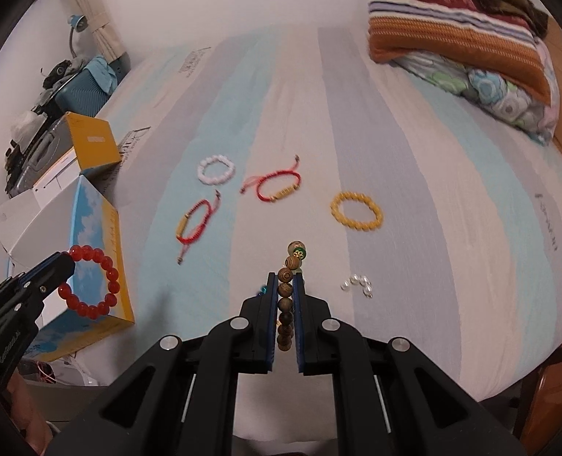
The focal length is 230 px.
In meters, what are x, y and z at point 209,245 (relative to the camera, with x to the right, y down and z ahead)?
(-0.097, 0.024, 0.298)

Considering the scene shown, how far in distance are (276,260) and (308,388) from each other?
0.531 feet

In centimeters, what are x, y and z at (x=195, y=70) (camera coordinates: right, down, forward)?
(-33.3, -60.0, 66.3)

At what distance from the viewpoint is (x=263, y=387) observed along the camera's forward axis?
210mm

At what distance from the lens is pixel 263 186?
1.095ft

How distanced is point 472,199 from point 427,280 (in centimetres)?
19.1

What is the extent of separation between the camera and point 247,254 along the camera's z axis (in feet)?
0.939

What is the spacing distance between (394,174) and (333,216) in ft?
0.443

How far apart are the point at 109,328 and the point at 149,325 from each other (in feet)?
0.221

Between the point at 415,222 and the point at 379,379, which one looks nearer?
the point at 379,379

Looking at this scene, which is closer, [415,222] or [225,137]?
[415,222]

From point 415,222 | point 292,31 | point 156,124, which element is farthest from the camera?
point 292,31

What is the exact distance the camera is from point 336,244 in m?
0.280

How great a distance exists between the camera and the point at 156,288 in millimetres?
277

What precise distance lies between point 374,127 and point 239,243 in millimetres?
339

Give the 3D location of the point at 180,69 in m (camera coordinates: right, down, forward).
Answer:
(-0.418, -0.650, 0.689)

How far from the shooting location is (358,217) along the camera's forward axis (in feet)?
0.963

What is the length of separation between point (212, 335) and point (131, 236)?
344 mm

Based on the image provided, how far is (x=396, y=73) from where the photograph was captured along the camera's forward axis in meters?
0.531

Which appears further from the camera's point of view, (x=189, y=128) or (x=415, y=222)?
(x=189, y=128)

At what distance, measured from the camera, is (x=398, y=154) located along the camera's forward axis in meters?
0.345

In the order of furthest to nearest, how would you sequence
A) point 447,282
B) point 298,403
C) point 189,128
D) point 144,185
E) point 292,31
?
point 292,31 > point 189,128 > point 144,185 > point 447,282 > point 298,403

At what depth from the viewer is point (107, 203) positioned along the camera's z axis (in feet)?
1.066
